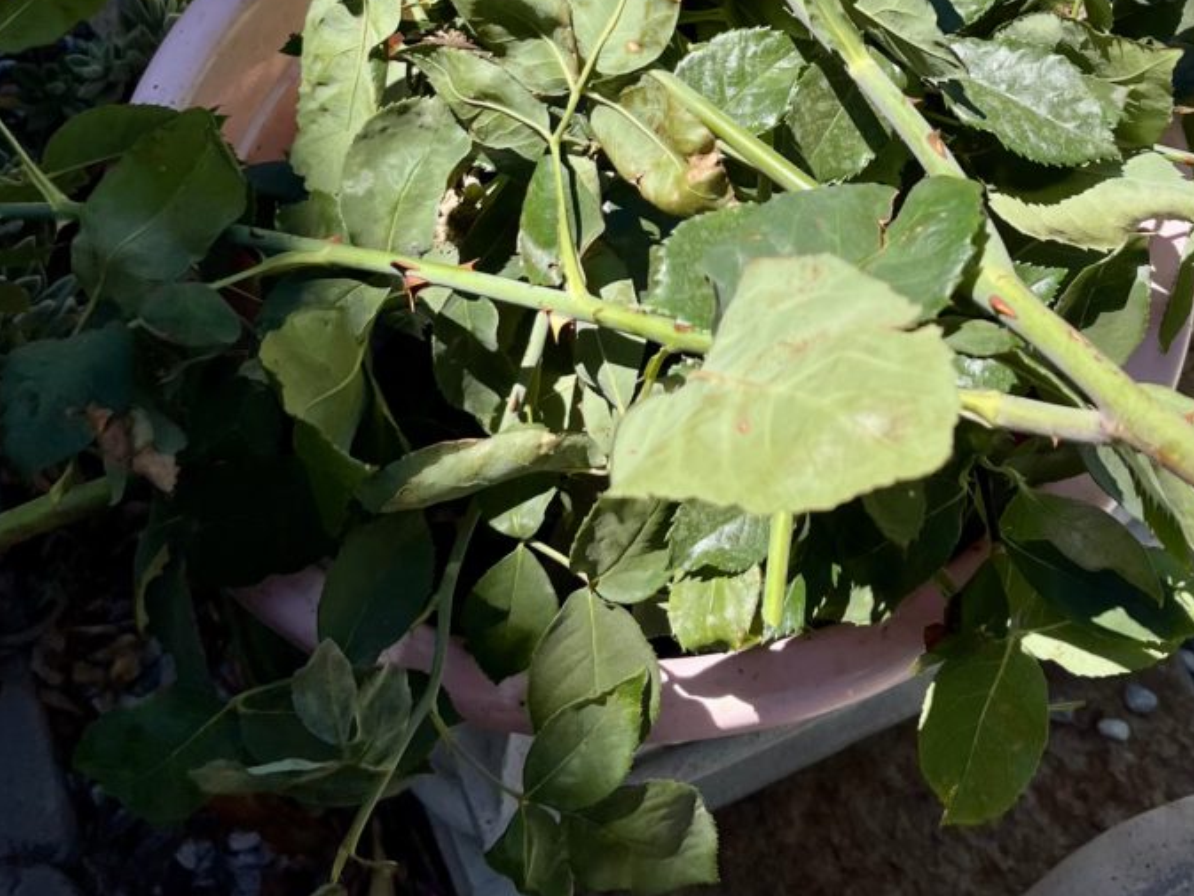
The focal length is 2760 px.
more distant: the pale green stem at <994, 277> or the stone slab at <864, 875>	stone slab
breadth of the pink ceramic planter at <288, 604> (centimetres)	32.4
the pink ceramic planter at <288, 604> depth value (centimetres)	91.0
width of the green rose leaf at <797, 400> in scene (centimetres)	5.8
